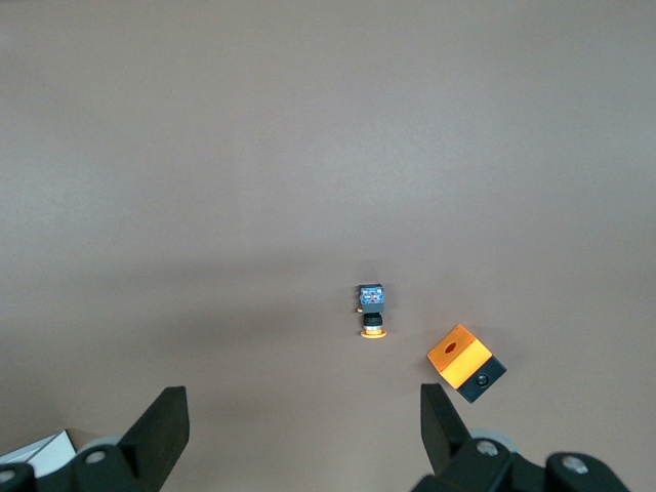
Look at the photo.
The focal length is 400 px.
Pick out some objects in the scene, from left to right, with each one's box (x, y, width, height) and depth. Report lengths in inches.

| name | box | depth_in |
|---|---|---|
| small toy figure | [357, 284, 29, 55] | 22.7 |
| orange and black block | [427, 325, 79, 78] | 21.4 |

